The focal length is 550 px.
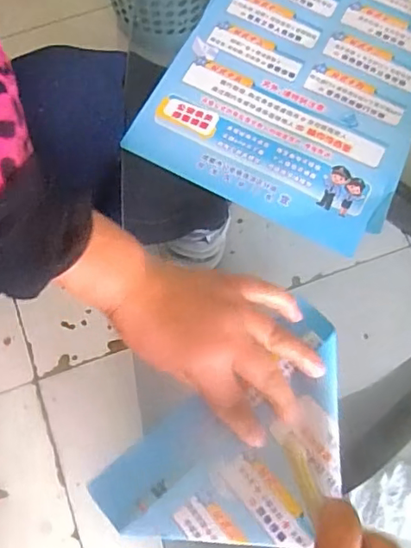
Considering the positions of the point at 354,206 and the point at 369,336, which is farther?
the point at 369,336

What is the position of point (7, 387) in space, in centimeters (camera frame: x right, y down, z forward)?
(-28.9, 16.6, 80.6)

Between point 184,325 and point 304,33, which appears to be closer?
point 184,325

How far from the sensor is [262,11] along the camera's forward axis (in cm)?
50.3

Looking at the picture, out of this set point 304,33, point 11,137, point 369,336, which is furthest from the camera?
point 369,336

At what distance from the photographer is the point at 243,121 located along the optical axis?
0.469 meters

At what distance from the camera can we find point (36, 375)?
32.04 inches

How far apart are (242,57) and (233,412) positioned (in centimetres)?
31.0

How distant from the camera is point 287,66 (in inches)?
19.09

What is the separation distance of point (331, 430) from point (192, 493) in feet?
0.344

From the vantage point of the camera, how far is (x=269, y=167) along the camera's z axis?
0.456 meters

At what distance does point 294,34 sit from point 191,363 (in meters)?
0.321

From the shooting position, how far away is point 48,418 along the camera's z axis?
0.796 metres

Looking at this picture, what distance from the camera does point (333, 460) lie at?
38.5 cm

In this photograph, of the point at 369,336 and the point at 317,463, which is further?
the point at 369,336

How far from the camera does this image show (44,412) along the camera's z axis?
799 mm

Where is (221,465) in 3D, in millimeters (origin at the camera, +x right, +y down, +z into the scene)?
(11, 132, 384)

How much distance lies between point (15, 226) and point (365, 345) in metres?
0.643

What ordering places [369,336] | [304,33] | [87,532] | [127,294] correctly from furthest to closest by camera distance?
[369,336] → [87,532] → [304,33] → [127,294]

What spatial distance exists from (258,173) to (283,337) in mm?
148

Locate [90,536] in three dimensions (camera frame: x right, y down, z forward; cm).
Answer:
(-15.5, 35.2, 74.9)

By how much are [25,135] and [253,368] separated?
0.204 m

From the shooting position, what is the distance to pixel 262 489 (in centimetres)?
38.3
